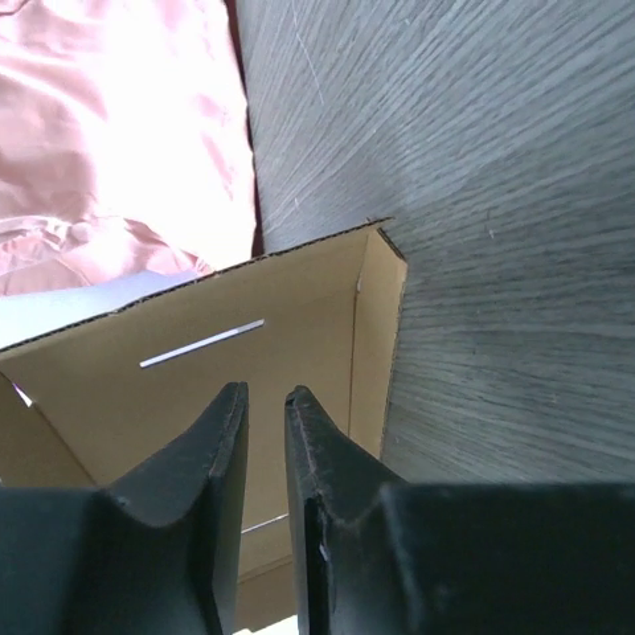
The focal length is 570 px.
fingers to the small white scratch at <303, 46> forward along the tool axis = 0.130 m.
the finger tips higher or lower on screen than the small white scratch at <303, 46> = Lower.
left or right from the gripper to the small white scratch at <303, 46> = Right.
